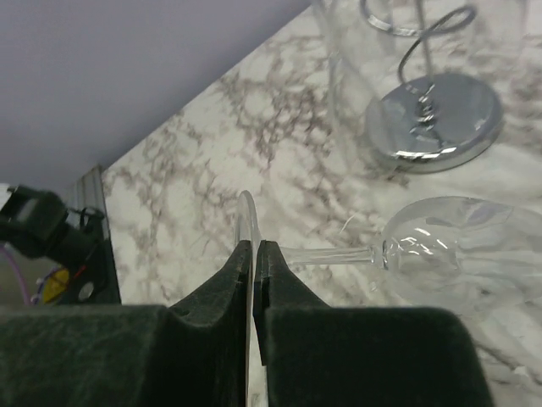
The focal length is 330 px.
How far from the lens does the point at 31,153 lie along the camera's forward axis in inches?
27.84

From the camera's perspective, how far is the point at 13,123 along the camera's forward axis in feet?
2.177

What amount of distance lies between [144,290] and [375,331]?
47.9cm

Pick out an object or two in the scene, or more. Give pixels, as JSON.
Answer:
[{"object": "wine glass", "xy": [449, 246]}]

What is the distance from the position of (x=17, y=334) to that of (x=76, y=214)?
718 mm

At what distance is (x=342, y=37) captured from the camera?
60.9 centimetres

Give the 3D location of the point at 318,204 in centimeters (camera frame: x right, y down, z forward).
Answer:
(5.5, 0.0, 40.6)

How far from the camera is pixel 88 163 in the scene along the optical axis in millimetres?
772

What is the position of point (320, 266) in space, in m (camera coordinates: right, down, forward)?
(0.051, 0.065, 0.354)

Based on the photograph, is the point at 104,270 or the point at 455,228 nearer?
the point at 455,228

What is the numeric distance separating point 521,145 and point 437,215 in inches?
8.37

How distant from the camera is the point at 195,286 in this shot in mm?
420

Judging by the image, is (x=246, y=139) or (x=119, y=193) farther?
(x=119, y=193)

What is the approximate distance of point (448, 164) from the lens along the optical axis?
0.343 metres

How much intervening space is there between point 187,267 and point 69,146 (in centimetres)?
49.1

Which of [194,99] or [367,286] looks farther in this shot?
[194,99]

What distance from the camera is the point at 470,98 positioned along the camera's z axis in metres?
0.363

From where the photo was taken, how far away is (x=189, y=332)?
0.127 feet
